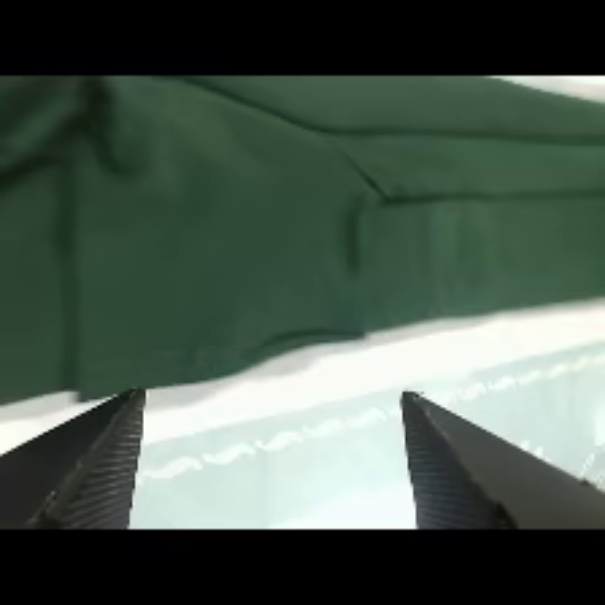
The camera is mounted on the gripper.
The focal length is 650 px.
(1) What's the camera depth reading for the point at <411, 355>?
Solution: 448 mm
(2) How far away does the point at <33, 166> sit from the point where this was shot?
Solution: 294 mm
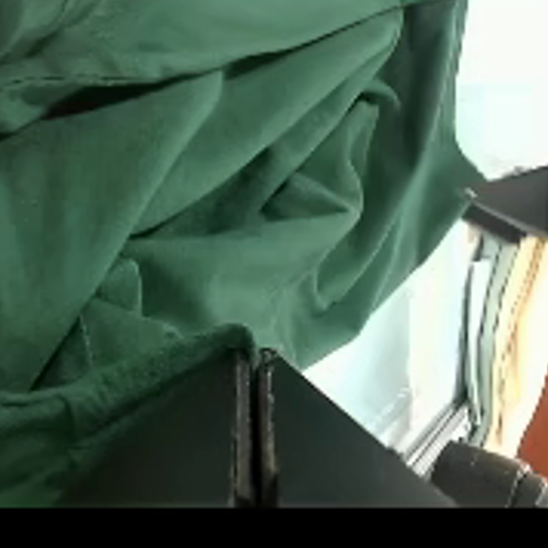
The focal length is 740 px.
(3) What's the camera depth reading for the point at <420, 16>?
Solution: 448 mm
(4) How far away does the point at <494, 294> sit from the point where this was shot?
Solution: 744 mm
